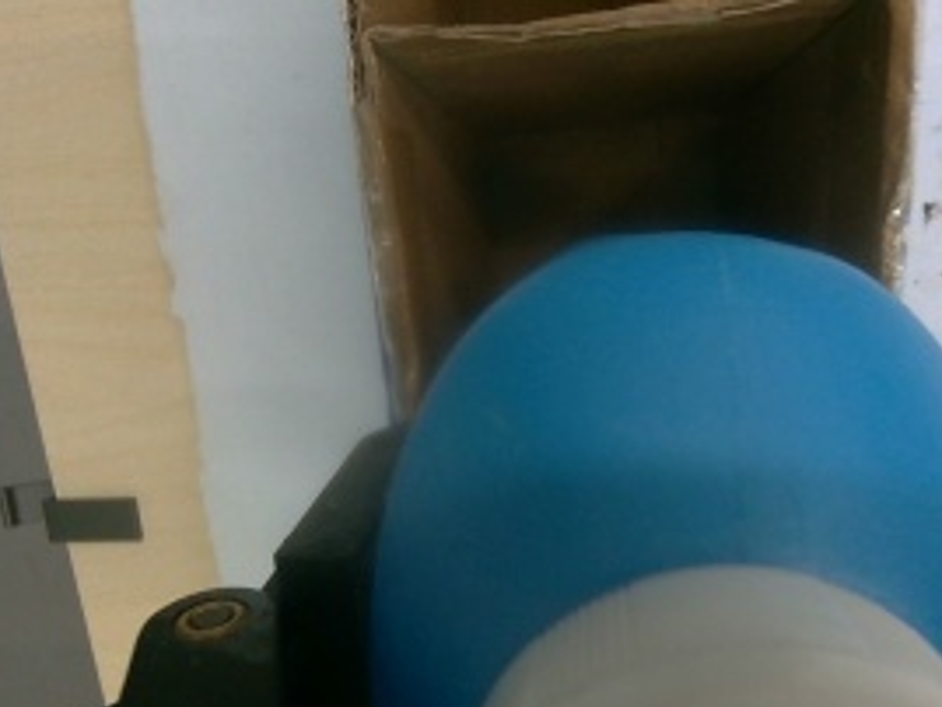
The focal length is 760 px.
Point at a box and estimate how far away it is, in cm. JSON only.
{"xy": [779, 152], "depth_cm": 20.8}
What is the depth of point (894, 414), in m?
0.071
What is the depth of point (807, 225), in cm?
18.3
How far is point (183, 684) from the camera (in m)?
0.061
